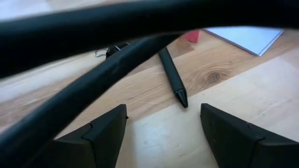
how far should the hand go to the side and up or down to be in front of the black pen at (173, 79)
Answer in a sentence.
Answer: In the plane perpendicular to the gripper's axis, the tool must move to align with the black pen at (173, 79) by 1 cm right and 2 cm up.
